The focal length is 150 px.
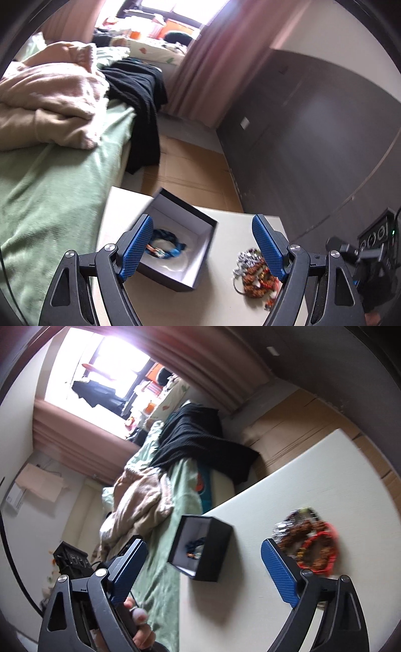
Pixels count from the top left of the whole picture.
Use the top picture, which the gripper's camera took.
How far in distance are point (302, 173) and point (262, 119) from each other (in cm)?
56.7

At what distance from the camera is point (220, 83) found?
4.245 ft

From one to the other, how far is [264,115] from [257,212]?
730 millimetres

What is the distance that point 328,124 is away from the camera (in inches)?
22.67

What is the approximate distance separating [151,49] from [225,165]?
1328 millimetres

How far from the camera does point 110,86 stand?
394 millimetres

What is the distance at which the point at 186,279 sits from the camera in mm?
177

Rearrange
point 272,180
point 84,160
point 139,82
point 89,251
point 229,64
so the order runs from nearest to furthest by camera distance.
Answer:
point 89,251 → point 84,160 → point 139,82 → point 272,180 → point 229,64

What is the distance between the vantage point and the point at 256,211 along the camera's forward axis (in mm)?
934

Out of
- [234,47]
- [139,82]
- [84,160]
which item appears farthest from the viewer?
[234,47]

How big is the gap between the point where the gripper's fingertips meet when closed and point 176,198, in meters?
0.107

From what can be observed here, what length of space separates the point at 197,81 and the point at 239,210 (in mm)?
1167

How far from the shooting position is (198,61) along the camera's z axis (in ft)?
3.600

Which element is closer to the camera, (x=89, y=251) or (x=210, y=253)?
(x=89, y=251)

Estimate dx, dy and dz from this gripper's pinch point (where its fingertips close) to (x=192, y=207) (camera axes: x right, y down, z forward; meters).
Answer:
(-0.014, 0.015, 0.100)

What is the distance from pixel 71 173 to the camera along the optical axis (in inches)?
8.27

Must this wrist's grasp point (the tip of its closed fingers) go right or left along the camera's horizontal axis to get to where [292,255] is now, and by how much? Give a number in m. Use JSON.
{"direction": "right", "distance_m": 0.050}

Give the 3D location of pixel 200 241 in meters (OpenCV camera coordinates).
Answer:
(-0.002, 0.110, 0.234)

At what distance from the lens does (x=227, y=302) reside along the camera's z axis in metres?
0.190

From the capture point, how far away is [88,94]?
10.75 inches

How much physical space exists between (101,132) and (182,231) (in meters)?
0.299

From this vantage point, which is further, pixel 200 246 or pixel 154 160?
pixel 154 160

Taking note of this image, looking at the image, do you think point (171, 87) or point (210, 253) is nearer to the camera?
point (210, 253)

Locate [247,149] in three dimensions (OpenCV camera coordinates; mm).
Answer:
(364, -196, 1173)

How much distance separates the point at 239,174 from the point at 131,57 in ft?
4.810

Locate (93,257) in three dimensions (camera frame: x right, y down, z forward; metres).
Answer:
(-0.061, 0.047, 0.061)

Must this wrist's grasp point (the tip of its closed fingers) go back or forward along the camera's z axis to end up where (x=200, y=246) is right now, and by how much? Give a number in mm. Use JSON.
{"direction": "forward", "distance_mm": 90}
